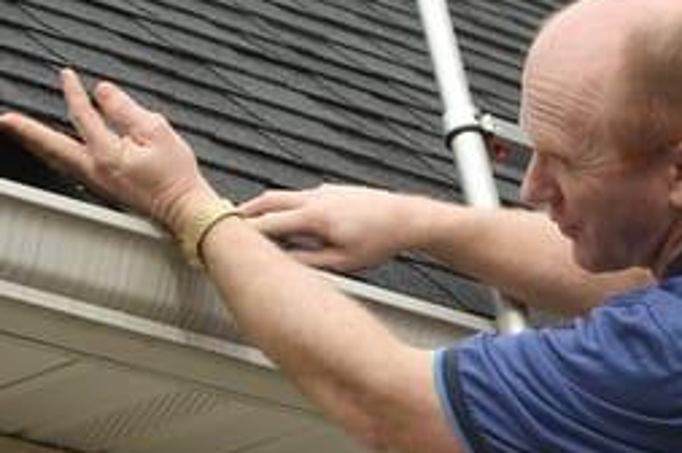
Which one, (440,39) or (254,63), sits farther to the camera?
(254,63)

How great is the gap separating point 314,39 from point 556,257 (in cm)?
295

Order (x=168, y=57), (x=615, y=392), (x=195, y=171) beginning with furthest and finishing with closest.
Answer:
(x=168, y=57) > (x=195, y=171) > (x=615, y=392)

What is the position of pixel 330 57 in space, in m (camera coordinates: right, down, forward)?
(-0.02, -0.34, 8.67)

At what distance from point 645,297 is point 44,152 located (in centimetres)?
130

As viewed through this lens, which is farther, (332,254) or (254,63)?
(254,63)

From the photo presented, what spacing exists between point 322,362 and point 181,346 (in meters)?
0.82

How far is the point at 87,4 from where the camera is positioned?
793 centimetres

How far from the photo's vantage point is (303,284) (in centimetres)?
536

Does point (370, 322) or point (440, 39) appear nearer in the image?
point (370, 322)

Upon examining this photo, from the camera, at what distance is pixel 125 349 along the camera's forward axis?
238 inches

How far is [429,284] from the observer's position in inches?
268

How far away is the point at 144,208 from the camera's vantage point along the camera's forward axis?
19.3 ft

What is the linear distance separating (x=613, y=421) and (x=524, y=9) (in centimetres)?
581

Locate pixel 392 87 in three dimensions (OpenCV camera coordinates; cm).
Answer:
(10, -28, 868)

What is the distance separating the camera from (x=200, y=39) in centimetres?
812

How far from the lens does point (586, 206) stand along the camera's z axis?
5.14 m

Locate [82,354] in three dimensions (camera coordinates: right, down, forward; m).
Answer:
(-0.36, 0.18, 6.08)

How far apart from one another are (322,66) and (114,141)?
8.71 feet

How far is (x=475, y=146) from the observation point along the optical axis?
246 inches

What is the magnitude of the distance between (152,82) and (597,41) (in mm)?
2535

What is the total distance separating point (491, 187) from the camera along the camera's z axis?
6.18 m

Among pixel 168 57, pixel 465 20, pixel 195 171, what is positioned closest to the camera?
pixel 195 171
